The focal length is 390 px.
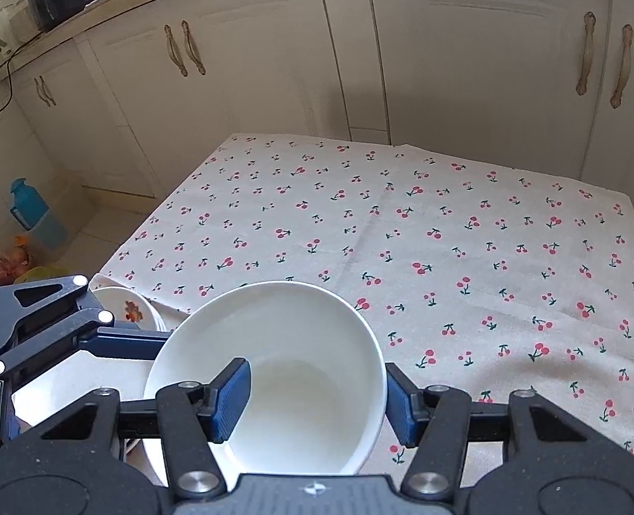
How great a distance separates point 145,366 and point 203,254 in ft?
0.452

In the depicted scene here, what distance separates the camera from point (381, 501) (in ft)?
0.158

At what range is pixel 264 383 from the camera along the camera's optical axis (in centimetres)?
16.1

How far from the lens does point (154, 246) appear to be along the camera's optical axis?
1.434 ft

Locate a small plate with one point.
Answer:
(126, 313)

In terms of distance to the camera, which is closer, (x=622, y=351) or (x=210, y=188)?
(x=622, y=351)

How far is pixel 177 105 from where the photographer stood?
92.8 centimetres

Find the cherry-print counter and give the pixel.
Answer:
(433, 234)

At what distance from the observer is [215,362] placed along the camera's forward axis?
165mm

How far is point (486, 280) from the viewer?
1.015 ft

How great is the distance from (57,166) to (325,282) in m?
1.821

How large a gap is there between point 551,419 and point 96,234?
1.738 m

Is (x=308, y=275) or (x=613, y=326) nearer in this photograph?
(x=613, y=326)

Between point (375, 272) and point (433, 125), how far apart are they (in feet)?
1.465

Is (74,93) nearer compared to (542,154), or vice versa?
(542,154)

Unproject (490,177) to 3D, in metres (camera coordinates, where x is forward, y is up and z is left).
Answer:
(0.391, 0.090, -0.189)

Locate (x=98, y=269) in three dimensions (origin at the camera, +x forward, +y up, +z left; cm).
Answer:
(132.4, -3.8, 83.4)

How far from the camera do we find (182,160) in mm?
1103

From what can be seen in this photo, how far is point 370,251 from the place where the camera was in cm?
35.8
